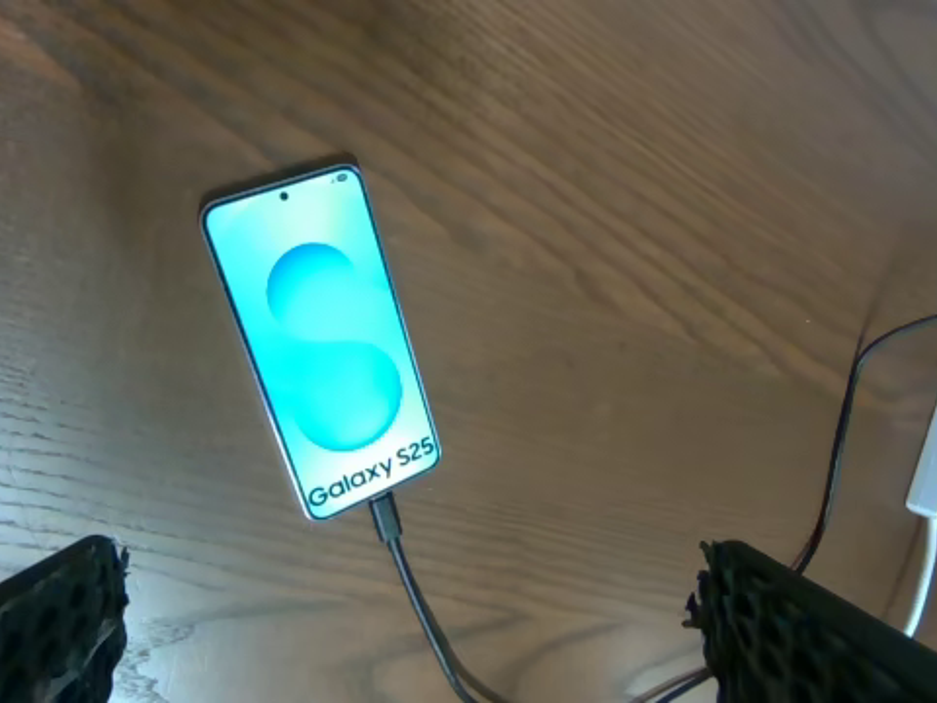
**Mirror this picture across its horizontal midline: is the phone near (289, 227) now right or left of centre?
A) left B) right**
A

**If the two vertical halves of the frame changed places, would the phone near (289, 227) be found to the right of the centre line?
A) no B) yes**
B

